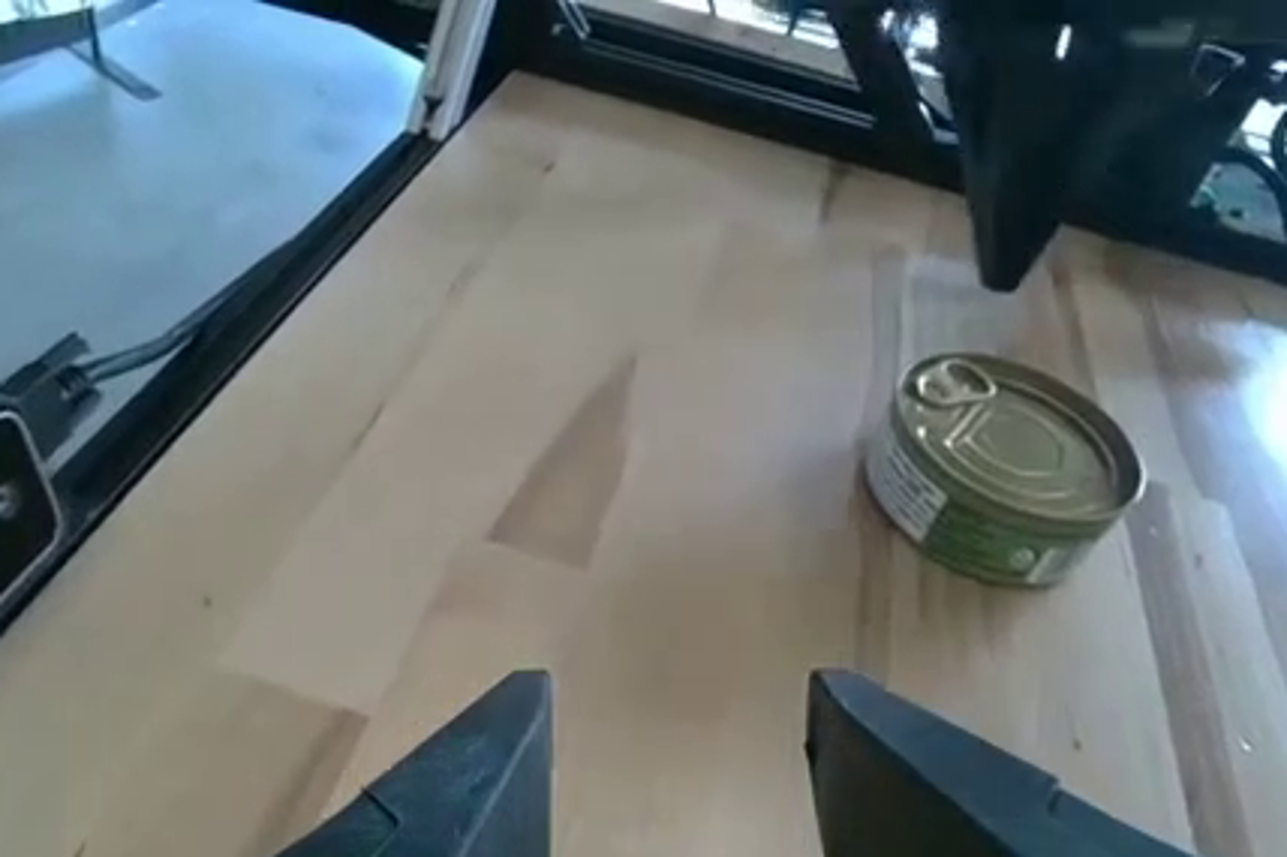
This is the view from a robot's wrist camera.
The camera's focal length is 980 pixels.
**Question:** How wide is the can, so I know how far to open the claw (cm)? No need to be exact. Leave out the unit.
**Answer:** 8

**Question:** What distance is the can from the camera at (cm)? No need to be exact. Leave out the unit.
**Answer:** 31

